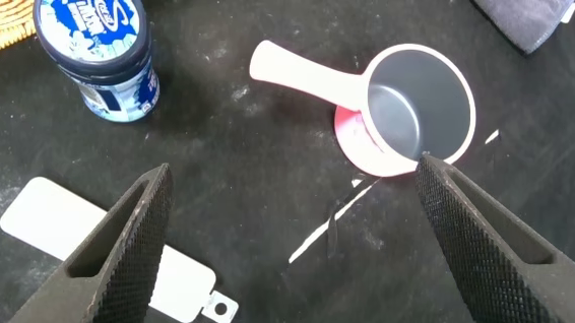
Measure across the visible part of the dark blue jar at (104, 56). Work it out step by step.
Physical size ≈ 4.2 cm
Opposite edges: (58, 65), (151, 48)
Size in pixels = √((151 - 58)² + (65 - 48)²) = 95 px
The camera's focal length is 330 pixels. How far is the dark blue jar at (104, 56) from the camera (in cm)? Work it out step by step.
Distance = focal length · physical size / size in pixels = 330 · 4.2 / 95 = 14.6 cm
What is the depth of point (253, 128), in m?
0.24
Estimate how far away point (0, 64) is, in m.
0.21
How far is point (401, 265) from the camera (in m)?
0.26
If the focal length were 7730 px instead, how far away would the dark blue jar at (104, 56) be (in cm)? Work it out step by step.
Distance = focal length · physical size / size in pixels = 7730 · 4.2 / 95 = 341.7 cm
